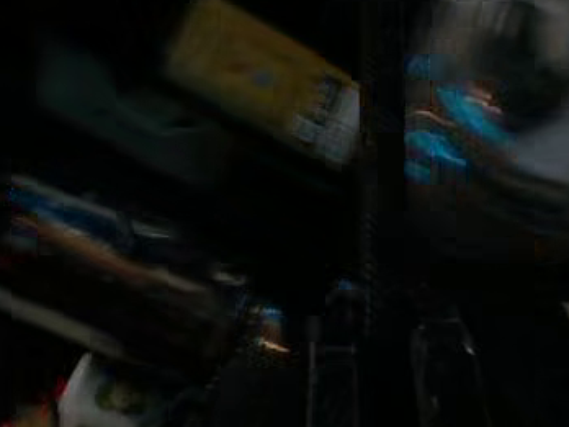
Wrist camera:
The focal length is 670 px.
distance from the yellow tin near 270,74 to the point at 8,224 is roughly 20.4 cm
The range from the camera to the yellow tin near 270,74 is 46.1 cm.
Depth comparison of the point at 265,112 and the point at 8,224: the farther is the point at 265,112.
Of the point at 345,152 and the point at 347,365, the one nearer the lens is the point at 347,365.
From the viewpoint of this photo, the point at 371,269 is 9.6 cm away.
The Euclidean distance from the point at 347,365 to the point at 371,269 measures 2.0 cm.
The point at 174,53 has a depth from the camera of 45.4 cm.
